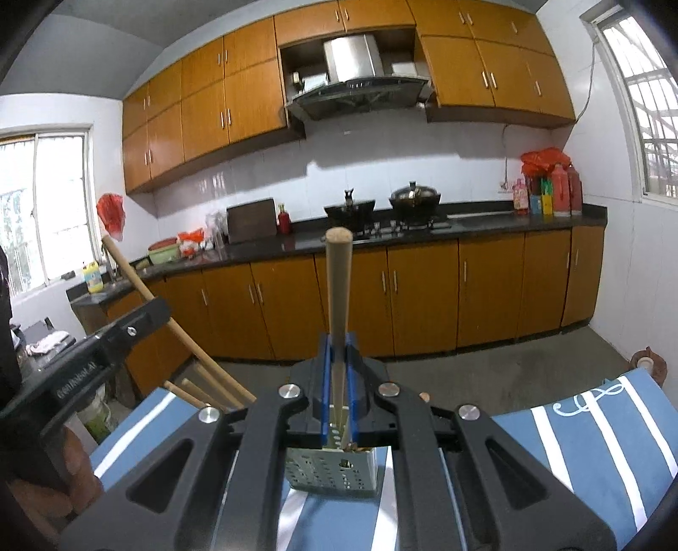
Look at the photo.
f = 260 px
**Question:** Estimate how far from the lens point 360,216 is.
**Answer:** Depth: 1.471 m.

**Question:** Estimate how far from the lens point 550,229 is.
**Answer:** Depth: 1.113 m.

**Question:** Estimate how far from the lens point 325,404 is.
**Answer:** Depth: 0.073 m.

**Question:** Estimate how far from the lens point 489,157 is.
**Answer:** Depth: 1.534 m.

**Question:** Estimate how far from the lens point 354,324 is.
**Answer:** Depth: 1.467 m.

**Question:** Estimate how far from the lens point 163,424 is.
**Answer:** Depth: 0.406 m.

